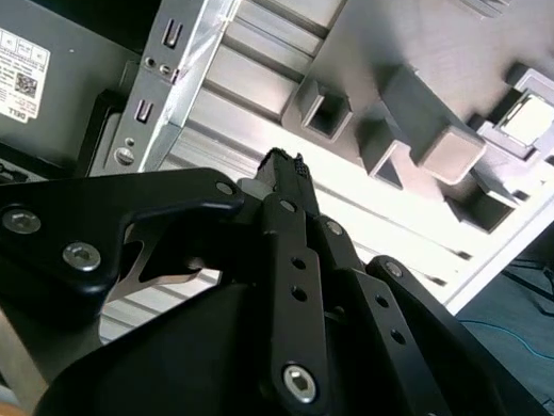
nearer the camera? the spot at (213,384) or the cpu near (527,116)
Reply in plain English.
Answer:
The spot at (213,384), by the look of it.
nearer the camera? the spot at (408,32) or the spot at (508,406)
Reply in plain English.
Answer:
The spot at (508,406), by the look of it.
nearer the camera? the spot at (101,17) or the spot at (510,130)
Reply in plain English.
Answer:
The spot at (101,17), by the look of it.
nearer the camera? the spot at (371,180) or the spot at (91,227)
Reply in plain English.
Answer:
The spot at (91,227), by the look of it.
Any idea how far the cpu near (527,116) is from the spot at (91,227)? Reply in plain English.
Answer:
Looks like 0.362 m.
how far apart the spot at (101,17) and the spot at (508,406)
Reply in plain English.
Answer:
Roughly 0.226 m in a straight line.
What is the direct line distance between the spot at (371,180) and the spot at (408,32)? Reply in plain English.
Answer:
approx 0.132 m
